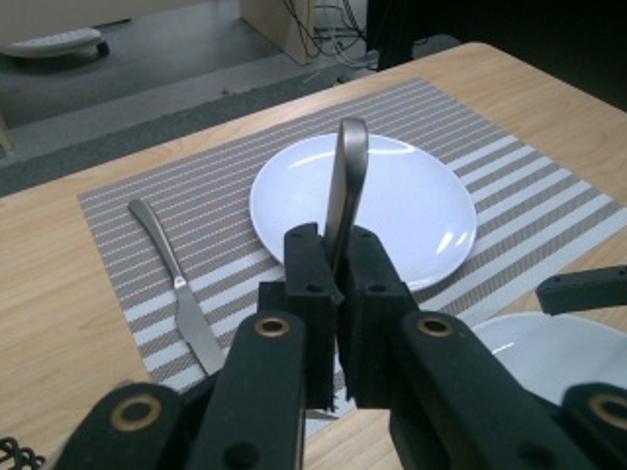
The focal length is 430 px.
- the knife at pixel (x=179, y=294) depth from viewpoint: 32.4 cm
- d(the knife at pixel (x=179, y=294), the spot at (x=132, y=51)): 178.2 cm
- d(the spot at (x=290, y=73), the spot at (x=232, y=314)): 155.6 cm
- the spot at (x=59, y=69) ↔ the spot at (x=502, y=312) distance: 188.7 cm
